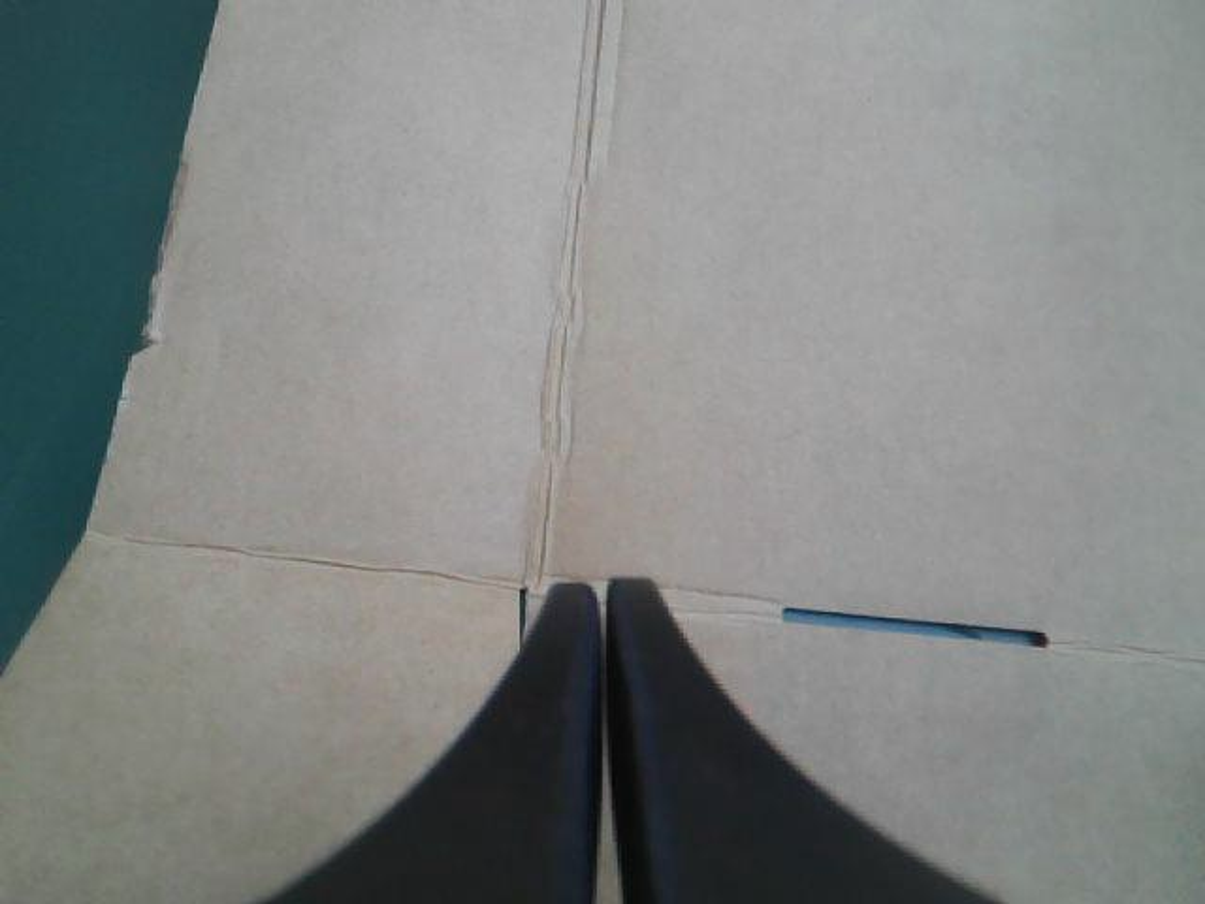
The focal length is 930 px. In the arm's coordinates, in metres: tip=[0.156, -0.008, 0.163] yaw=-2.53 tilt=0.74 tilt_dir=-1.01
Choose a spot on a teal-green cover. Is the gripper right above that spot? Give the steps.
Teal-green cover: pixel (98, 76)
Spot straight below the gripper: (586, 705)
Offset right in the picture ~ -0.138 m
Offset up in the picture ~ 0.177 m
Picture right, in the arm's axes = (cos(yaw), sin(yaw)) = (cos(-2.53), sin(-2.53)) = (-0.819, -0.574)
Picture up, in the arm's axes = (-sin(yaw), cos(yaw)) = (0.574, -0.819)
Move = offset right * picture right + offset up * picture up = -0.138 * (-0.819, -0.574) + 0.177 * (0.574, -0.819) = (0.215, -0.066) m
New position = tip + move = (0.156, -0.008) + (0.215, -0.066) = (0.371, -0.074) m
Distance to move = sqrt(0.215**2 + (-0.066)**2) = 0.225 m
Lined up (within 0.02 m)? 0.225 >= 0.02, so no
